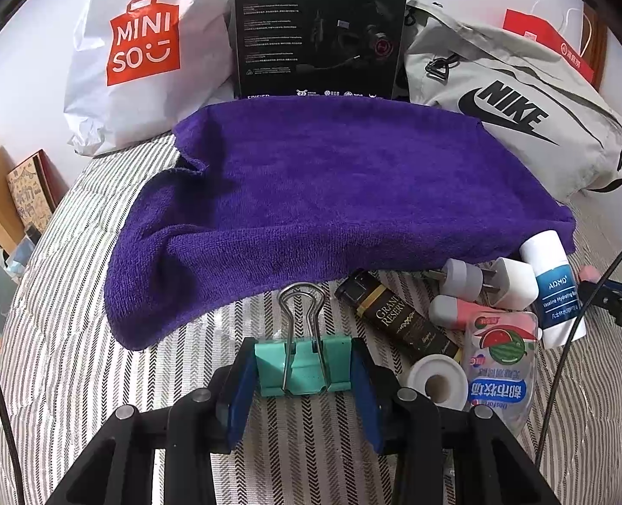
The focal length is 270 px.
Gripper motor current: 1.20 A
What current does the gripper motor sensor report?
1.20 A

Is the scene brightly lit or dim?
The scene is brightly lit.

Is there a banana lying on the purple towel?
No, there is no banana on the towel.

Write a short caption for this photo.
Gripper at a binder clip beside a purple towel

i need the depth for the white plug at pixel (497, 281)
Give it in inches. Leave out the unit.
5.2

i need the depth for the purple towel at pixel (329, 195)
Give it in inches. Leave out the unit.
7.4

